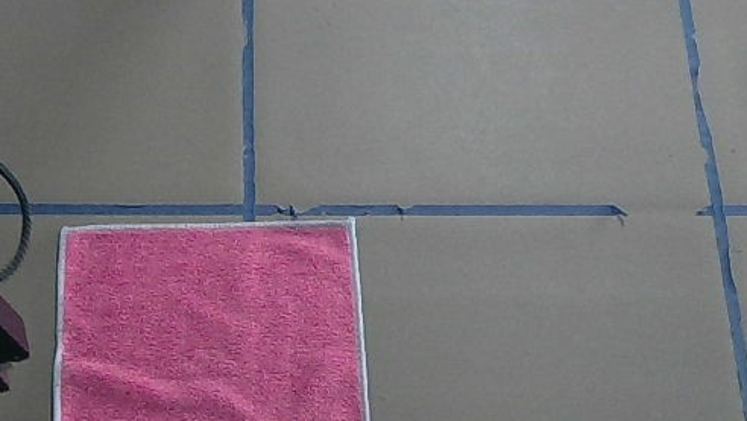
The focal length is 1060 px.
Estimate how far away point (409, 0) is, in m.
0.97
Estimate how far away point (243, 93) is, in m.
0.94
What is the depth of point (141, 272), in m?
0.87
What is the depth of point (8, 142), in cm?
92.2
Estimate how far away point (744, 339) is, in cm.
85.7
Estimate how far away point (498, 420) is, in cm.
83.3
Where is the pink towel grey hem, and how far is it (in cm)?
(201, 367), 84.4 cm
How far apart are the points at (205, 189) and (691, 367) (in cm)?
42.3
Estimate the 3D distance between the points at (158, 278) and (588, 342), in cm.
35.3
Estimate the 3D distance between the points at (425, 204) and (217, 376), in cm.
23.2
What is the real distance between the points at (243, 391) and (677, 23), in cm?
53.1
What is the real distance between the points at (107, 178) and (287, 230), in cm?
16.2
